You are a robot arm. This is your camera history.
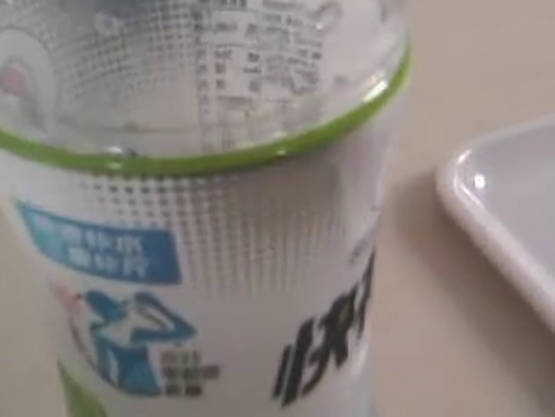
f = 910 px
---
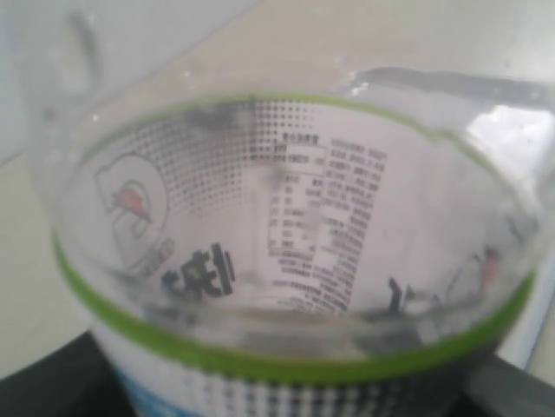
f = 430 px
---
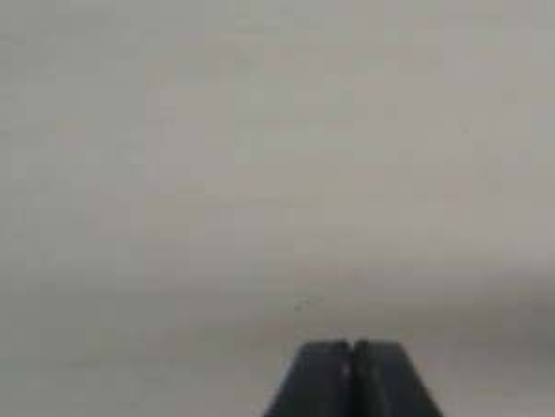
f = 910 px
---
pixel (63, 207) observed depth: 17.9 inches
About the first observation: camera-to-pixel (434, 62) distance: 16.2 inches
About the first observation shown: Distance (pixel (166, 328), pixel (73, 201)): 0.9 inches
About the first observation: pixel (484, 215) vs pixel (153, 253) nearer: pixel (153, 253)
